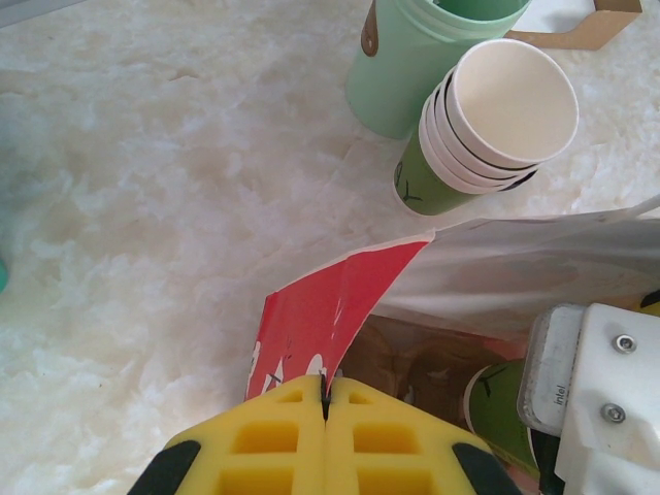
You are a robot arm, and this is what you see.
Seen from the camera, the spot at x=371, y=160 lies at a depth of 40.5 cm.
The front-to-back separation from the spot at x=23, y=299 back to the spot at x=288, y=97 is 8.1 cm.
The spot at x=330, y=402 appears at a camera distance of 7.8 cm.
The distance from the camera to the spot at x=57, y=189 is 34.9 cm.
